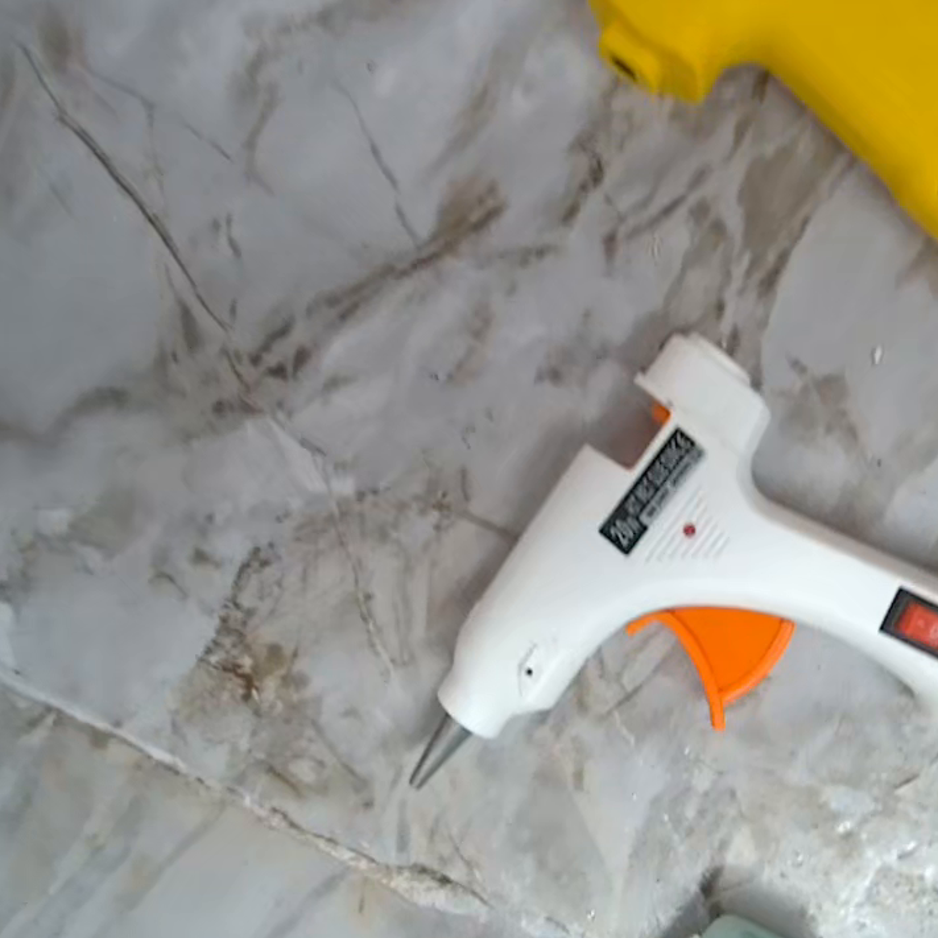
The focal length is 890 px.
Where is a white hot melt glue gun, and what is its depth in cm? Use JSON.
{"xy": [655, 540], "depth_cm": 21.2}
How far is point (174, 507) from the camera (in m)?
0.253
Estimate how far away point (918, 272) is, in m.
0.216
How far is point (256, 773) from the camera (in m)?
0.257
